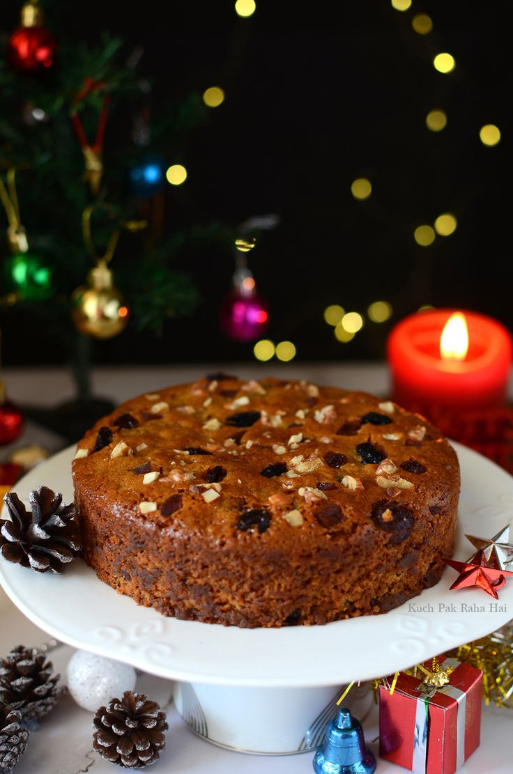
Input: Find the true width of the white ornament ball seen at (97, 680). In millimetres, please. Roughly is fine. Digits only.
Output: 33
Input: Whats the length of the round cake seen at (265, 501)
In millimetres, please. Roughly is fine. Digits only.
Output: 180
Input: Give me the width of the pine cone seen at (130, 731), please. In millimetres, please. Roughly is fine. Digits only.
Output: 34
